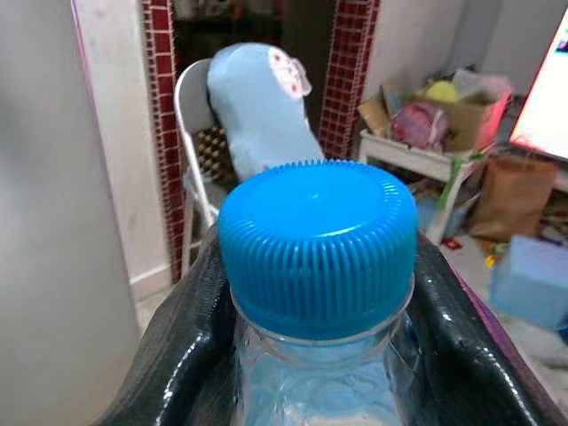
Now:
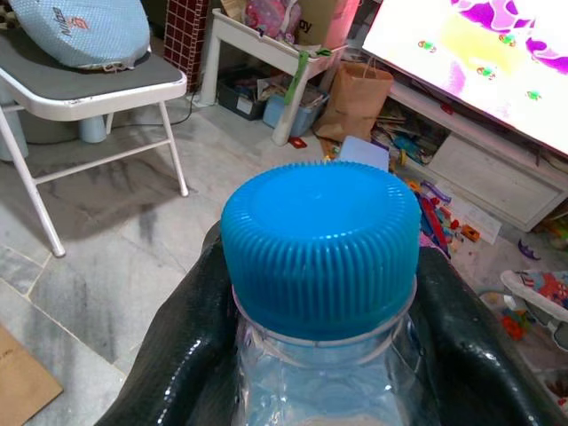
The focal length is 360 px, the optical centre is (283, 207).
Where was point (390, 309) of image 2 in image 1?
on the gripper
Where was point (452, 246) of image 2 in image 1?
out of view
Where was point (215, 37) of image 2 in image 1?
[362, 154]
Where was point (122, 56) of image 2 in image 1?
hidden
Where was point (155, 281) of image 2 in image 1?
hidden
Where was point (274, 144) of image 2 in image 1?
hidden
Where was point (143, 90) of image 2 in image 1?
hidden
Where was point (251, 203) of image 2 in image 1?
moved
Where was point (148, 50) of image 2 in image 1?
hidden
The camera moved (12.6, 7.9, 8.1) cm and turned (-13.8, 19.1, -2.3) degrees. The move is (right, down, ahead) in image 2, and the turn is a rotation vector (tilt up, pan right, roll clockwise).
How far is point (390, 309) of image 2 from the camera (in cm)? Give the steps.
Match in image 1: it moves with the camera, so can't triangulate
Depth ~ 6.1 cm
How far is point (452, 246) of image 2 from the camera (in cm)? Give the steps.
Match in image 1: out of view, so can't triangulate
Depth ~ 150.0 cm
